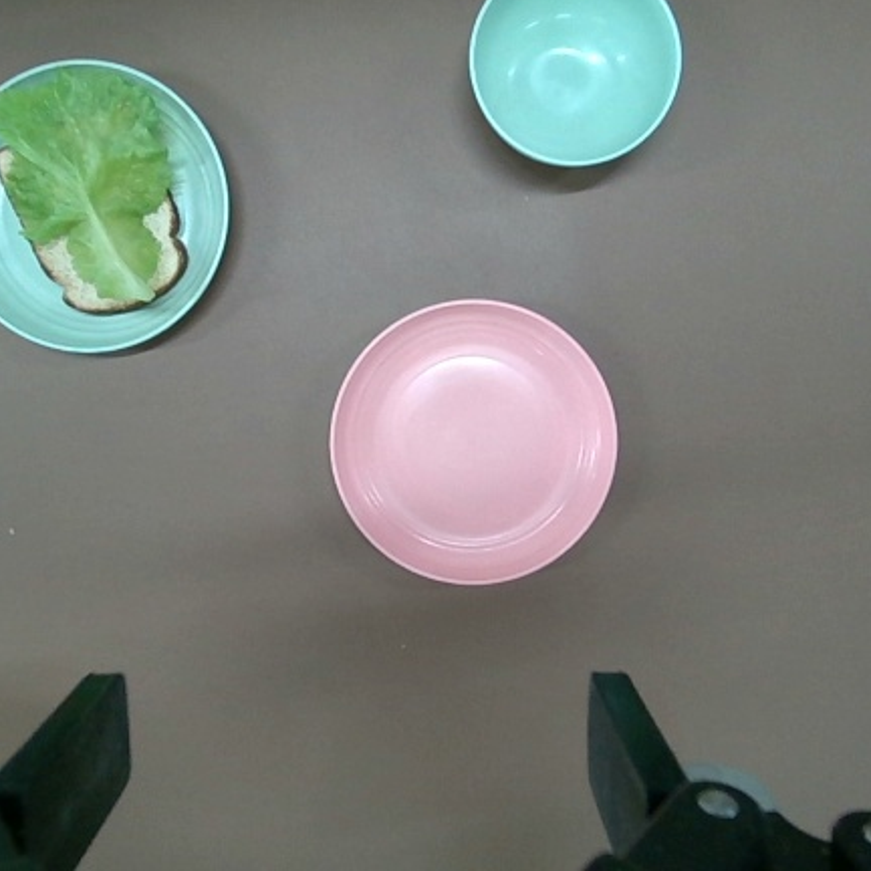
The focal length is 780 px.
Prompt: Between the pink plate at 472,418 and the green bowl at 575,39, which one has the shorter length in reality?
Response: The green bowl

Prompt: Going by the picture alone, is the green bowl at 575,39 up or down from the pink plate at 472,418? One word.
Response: Up

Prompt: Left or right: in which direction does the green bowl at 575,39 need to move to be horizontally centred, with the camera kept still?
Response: Left

